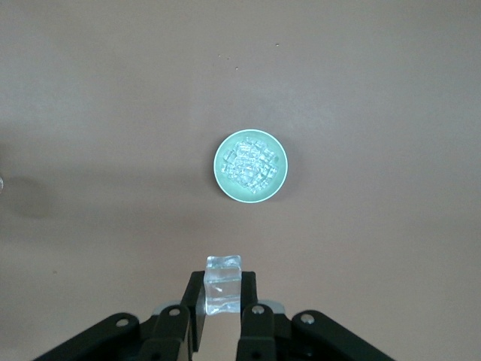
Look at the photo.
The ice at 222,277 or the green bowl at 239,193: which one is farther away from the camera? The green bowl.
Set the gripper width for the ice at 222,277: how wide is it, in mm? 18 mm.
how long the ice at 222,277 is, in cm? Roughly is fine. 3 cm.
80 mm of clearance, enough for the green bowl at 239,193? No.
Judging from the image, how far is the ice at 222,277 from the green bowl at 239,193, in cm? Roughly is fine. 42 cm.
